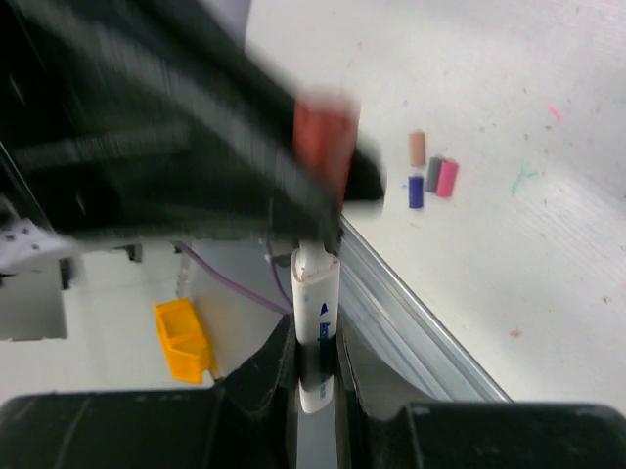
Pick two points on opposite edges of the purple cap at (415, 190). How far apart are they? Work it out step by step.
True size ≈ 3.0 cm
Edge pixels: (415, 176), (415, 208)
Apparent size = 208 - 176 = 32 px
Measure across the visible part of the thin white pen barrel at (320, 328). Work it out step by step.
True size ≈ 1.2 cm
Edge pixels: (295, 328), (336, 328)
Apparent size = 336 - 295 = 41 px
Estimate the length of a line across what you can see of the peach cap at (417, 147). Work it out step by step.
True size ≈ 3.2 cm
Edge pixels: (417, 131), (417, 166)
Apparent size = 166 - 131 = 35 px
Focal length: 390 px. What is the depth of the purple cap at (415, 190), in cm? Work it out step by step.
Distance = focal length · true size / apparent size = 390 · 3.0 / 32 = 36.6 cm
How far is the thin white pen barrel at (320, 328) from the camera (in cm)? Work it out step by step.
Distance = focal length · true size / apparent size = 390 · 1.2 / 41 = 11.4 cm
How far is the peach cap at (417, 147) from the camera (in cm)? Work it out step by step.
Distance = focal length · true size / apparent size = 390 · 3.2 / 35 = 35.7 cm
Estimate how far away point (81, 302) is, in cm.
239.5
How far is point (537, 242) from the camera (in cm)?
28.5
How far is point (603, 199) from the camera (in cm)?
24.9
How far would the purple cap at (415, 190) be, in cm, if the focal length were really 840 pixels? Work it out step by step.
Distance = focal length · true size / apparent size = 840 · 3.0 / 32 = 78.8 cm
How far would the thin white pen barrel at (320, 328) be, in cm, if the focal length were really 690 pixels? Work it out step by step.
Distance = focal length · true size / apparent size = 690 · 1.2 / 41 = 20.2 cm
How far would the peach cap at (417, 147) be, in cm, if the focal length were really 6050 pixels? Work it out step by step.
Distance = focal length · true size / apparent size = 6050 · 3.2 / 35 = 553.1 cm
